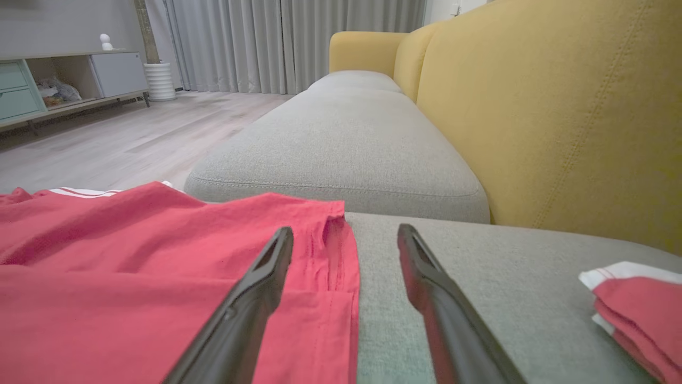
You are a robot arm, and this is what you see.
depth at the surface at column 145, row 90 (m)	2.4
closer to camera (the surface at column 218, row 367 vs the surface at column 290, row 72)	surface at column 218, row 367
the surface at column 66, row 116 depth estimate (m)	2.1
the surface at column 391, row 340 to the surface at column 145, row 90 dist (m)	3.1
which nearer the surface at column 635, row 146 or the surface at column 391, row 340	surface at column 391, row 340
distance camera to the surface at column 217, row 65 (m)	3.2
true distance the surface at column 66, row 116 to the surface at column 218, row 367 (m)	3.2
